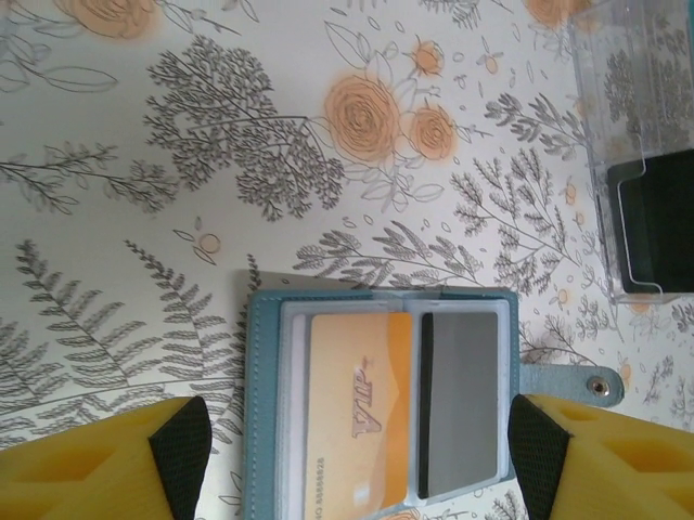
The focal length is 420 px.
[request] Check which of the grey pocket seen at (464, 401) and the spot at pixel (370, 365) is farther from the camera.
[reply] grey pocket seen at (464, 401)
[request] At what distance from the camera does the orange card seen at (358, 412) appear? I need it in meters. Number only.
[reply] 0.175
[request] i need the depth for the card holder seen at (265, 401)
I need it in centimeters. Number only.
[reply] 15.6
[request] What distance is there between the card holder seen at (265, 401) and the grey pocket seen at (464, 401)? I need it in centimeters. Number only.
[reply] 10.4
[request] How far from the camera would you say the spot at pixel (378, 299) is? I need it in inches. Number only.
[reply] 7.4
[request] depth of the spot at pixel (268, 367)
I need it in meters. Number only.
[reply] 0.156
